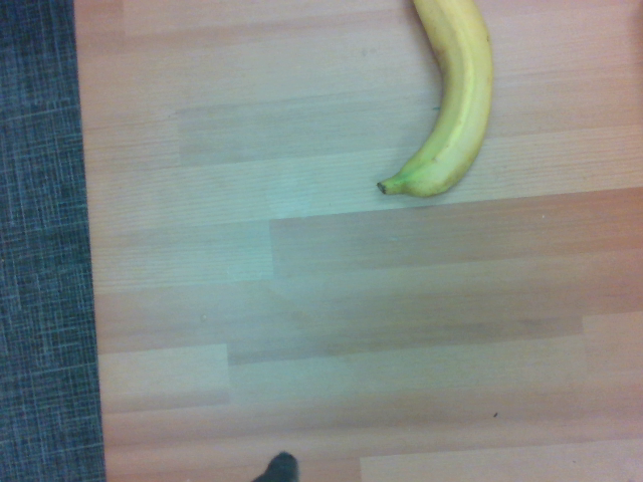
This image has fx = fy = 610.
How far does the surface at (480, 277) lie from the point of view of this shot? Reply in plain English.
Roughly 17.1 in.

Please report the distance between the lens and the surface at (486, 301). Reply in plain English.
About 17.0 in.

Locate a banana with one point.
(452, 110)

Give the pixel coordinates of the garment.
I'd need a view that shows the garment, and this one doesn't.

